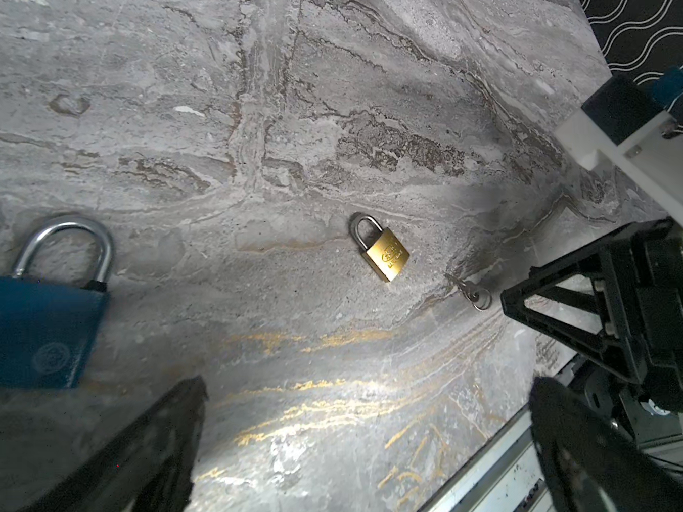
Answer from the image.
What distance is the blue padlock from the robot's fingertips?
Looks like 131 mm.
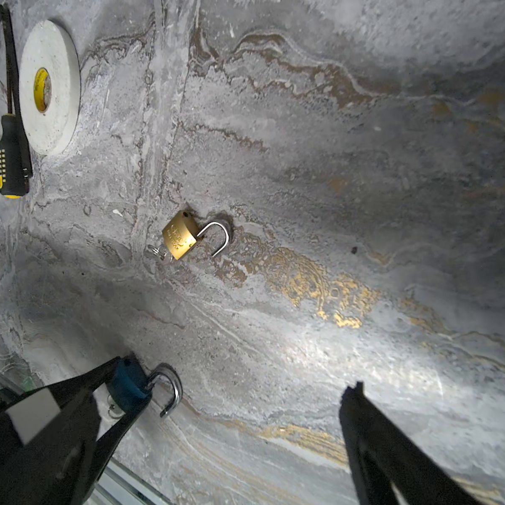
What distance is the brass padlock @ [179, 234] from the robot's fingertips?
Looks like 120 mm.
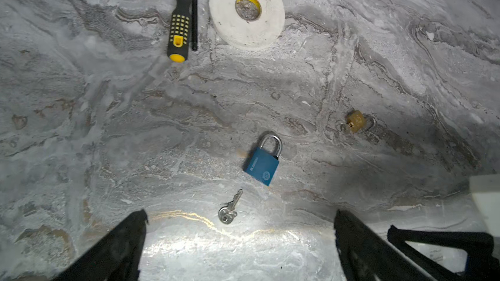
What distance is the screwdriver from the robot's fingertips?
Looks like 225 mm.
